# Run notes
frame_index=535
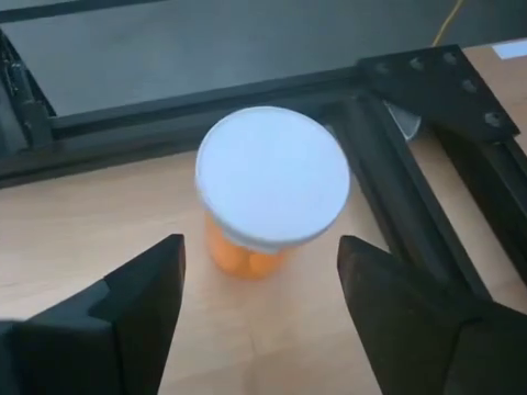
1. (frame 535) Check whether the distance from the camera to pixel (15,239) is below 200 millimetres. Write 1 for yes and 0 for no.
1
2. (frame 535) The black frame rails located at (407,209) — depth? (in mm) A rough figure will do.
161 millimetres
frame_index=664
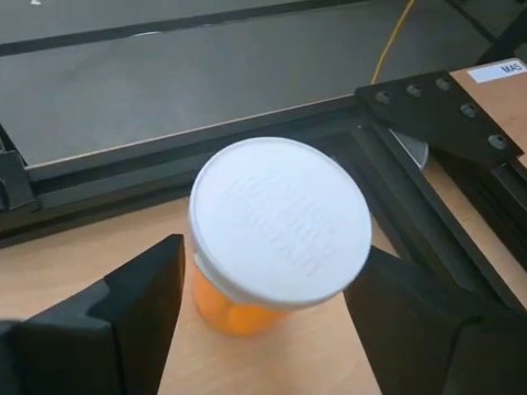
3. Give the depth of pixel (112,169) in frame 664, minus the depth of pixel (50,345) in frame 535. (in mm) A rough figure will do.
96 millimetres
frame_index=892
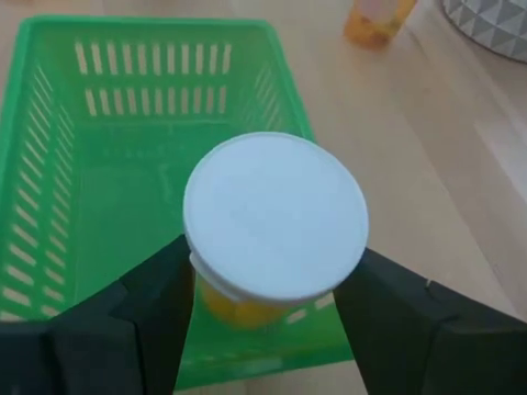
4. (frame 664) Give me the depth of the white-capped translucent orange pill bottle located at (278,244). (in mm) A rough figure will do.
79 millimetres
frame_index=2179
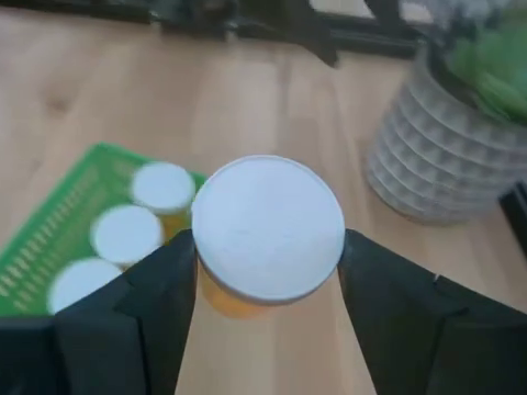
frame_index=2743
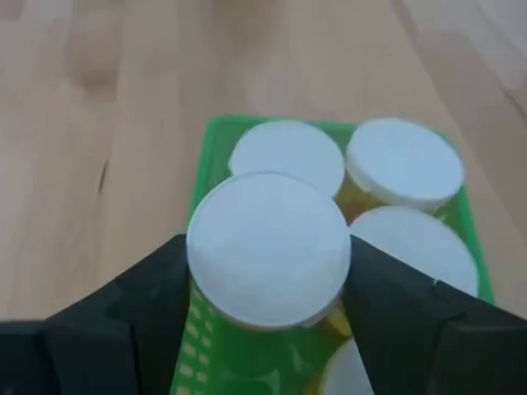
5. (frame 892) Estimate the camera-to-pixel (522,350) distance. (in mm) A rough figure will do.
47 millimetres
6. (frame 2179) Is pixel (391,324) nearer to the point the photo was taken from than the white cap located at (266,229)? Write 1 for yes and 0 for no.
1
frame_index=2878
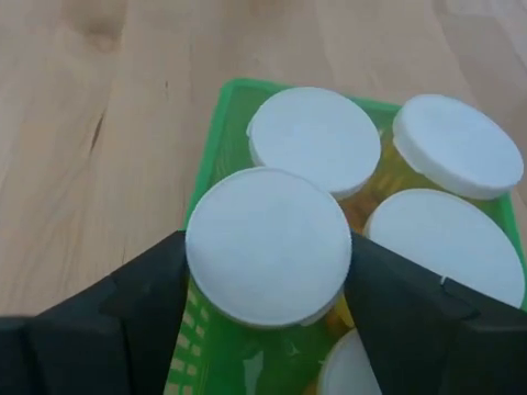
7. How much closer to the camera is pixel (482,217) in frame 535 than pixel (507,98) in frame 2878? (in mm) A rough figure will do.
64 millimetres
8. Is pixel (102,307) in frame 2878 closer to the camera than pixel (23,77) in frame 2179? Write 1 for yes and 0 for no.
1
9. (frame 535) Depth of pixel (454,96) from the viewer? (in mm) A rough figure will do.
186 millimetres
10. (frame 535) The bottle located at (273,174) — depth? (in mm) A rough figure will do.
106 millimetres
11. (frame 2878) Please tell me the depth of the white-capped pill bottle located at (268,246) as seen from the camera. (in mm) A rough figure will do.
94 millimetres
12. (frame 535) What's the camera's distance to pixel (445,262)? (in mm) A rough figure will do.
156 millimetres
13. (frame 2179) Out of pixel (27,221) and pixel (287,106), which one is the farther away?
pixel (287,106)
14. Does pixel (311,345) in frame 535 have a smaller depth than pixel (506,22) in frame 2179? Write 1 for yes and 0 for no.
1
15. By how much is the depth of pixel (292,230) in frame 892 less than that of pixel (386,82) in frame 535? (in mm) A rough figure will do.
98 millimetres
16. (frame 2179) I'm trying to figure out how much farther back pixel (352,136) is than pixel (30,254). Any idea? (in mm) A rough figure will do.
190 millimetres
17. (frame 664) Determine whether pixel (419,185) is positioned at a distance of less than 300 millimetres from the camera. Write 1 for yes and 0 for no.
1
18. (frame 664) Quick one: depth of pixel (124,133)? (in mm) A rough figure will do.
1190 millimetres
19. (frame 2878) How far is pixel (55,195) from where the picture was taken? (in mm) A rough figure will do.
173 millimetres
